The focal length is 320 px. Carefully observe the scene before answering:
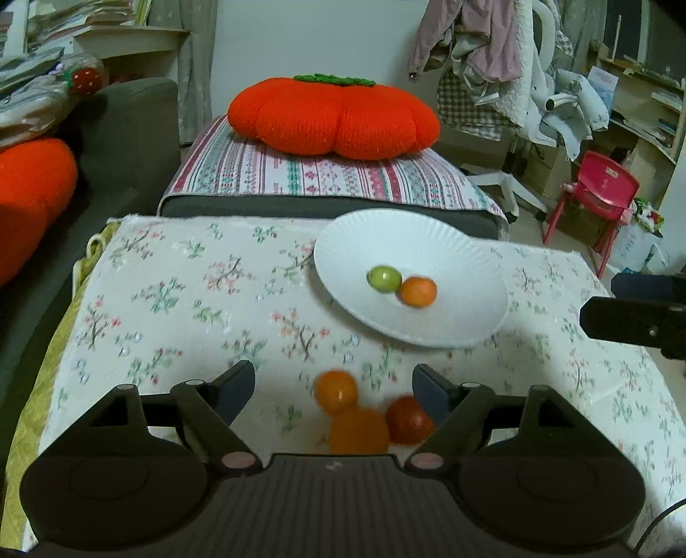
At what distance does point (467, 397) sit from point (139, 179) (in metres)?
0.54

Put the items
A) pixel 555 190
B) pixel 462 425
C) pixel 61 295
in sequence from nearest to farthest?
pixel 462 425
pixel 61 295
pixel 555 190

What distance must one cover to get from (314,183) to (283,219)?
7.4 centimetres

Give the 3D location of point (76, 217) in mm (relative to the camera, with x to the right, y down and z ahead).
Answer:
(-348, -103, 319)

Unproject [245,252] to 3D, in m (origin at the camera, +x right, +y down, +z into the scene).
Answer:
(-0.104, -0.049, 0.366)

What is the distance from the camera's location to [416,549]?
1.39 inches

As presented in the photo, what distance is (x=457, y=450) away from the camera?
62 millimetres

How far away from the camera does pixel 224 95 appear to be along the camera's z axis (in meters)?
1.58

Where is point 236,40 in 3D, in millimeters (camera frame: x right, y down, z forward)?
(-565, -1458, 1354)

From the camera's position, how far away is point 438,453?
0.06 metres

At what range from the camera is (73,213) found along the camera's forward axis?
32.3 centimetres

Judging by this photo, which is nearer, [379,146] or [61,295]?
[61,295]

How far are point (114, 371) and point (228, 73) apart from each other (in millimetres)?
1909

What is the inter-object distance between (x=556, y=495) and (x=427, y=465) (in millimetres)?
28

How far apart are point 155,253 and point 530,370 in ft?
1.42

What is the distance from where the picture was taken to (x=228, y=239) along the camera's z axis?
36.6cm

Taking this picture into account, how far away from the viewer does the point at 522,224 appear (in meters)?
1.32

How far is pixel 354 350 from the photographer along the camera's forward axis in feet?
0.94

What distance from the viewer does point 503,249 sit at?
0.46 meters

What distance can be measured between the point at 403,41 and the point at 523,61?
0.95 metres

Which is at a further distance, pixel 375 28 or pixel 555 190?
pixel 555 190

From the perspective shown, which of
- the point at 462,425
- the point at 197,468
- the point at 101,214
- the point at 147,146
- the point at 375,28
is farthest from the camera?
the point at 375,28

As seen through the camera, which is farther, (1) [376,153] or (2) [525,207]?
(2) [525,207]
